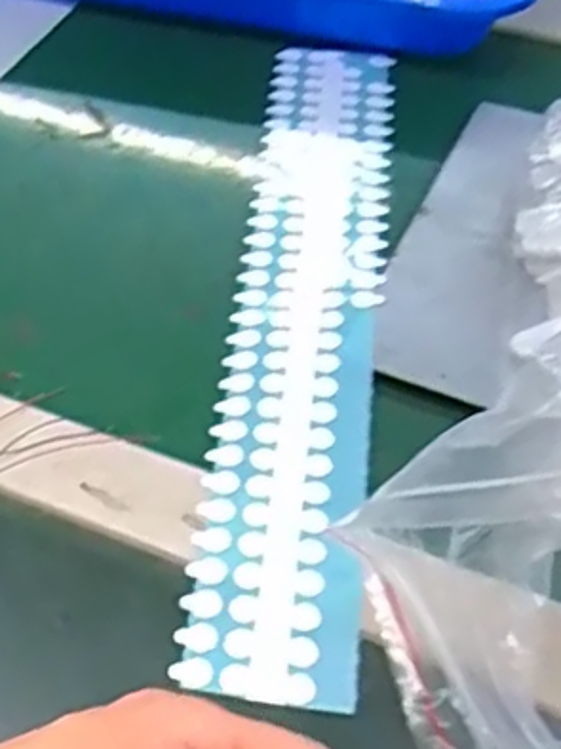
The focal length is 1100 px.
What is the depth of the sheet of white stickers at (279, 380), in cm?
47.3
